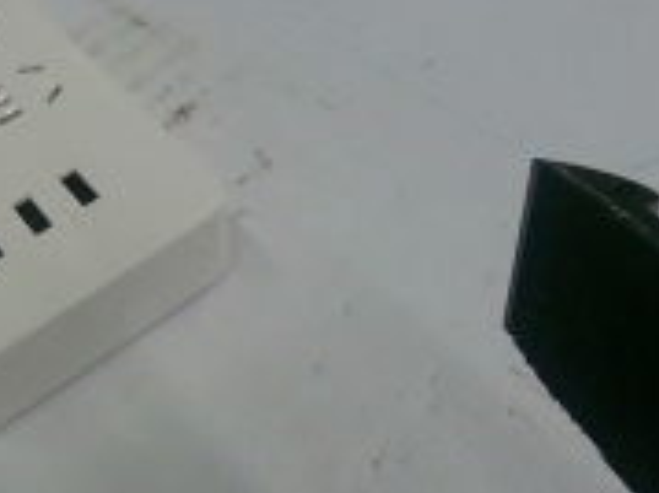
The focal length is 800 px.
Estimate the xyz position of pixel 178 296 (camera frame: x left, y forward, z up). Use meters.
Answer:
(0.039, 0.205, -0.013)

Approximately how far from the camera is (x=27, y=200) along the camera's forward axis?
0.19m

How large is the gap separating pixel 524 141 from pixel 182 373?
0.13m

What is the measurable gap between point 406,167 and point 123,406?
111 mm

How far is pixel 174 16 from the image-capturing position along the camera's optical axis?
283 mm

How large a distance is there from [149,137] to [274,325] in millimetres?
60

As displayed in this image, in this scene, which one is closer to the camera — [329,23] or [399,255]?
[399,255]

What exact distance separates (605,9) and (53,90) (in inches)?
7.51

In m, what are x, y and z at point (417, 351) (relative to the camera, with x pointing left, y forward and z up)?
(-0.021, 0.211, -0.027)

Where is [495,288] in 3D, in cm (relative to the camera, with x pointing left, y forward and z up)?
(-4.2, 22.5, -1.1)

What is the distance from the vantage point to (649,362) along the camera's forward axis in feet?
0.30

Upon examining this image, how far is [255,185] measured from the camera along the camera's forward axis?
23.9 centimetres

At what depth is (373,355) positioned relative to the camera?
20.9 centimetres

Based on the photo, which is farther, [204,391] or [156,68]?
[156,68]

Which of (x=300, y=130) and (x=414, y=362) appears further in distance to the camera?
(x=300, y=130)

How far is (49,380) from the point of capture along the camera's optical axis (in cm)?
18.7

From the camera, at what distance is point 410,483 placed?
0.19 meters

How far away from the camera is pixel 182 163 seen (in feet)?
0.67

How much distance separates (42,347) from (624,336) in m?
0.13

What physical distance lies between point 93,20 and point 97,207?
0.12 metres

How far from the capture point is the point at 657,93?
273 mm

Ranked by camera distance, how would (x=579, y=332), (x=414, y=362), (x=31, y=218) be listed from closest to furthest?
(x=579, y=332) → (x=31, y=218) → (x=414, y=362)

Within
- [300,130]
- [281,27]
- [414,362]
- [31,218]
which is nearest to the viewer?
[31,218]
